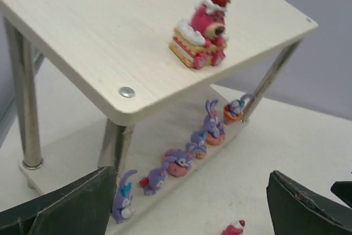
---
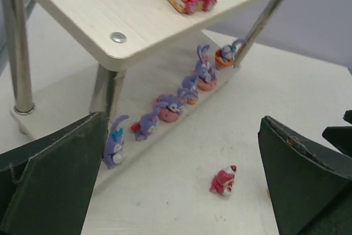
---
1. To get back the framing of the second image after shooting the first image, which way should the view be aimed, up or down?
Down.
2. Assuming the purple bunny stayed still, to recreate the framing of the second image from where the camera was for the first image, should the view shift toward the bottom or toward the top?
Toward the bottom.
